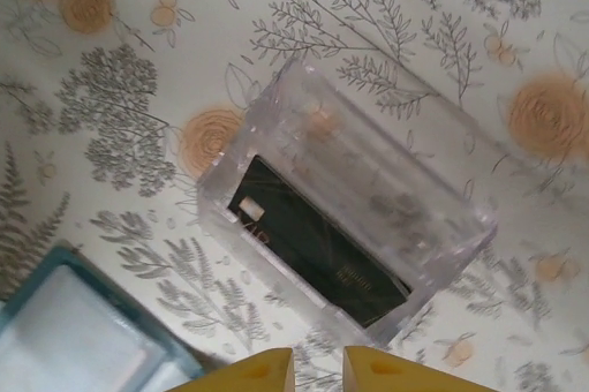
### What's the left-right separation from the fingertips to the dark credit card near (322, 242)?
Right by 0.003 m.

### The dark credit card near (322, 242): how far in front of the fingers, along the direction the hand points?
0.089 m.

